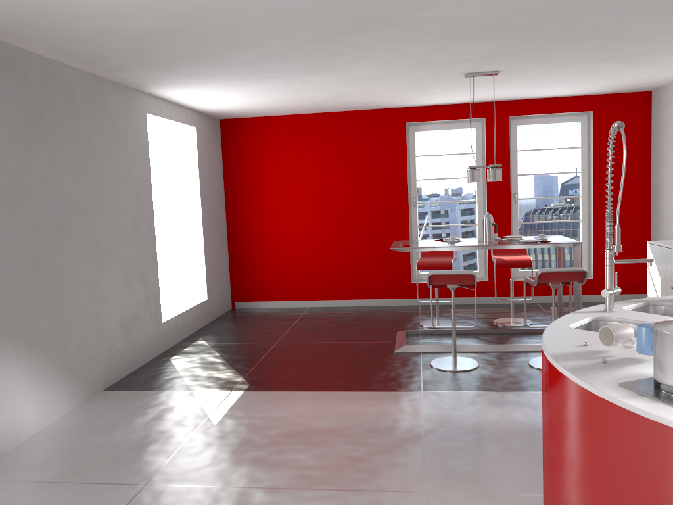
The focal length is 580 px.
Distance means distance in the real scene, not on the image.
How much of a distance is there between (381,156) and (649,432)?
6.27m

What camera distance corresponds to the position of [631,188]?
23.8 ft

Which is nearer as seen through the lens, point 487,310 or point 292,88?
point 292,88

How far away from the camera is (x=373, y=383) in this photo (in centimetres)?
467

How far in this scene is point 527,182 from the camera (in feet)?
24.8

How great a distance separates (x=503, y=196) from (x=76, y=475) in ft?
19.3

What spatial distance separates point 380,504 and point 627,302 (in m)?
1.67

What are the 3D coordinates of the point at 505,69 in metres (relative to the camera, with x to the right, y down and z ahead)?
(1.57, -1.70, 5.40)

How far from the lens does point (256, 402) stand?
172 inches

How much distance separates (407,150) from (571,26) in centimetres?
376

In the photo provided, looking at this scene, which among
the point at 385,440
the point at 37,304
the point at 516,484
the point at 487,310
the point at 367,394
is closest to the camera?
the point at 516,484

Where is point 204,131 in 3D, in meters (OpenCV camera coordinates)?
(-1.66, -1.51, 7.29)

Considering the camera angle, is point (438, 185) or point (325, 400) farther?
point (438, 185)

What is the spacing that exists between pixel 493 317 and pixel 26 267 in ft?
16.2

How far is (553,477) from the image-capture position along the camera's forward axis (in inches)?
86.5

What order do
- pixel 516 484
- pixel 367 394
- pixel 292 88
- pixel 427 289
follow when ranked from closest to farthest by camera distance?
pixel 516 484, pixel 367 394, pixel 292 88, pixel 427 289

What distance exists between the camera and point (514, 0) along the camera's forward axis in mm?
3403

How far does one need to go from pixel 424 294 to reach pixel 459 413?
12.6ft

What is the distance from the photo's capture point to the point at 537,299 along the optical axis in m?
7.55

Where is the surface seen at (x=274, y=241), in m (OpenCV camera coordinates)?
(-0.85, -0.15, 7.96)

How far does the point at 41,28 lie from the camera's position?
353cm

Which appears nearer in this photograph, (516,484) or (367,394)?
(516,484)

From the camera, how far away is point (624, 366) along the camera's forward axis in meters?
2.03
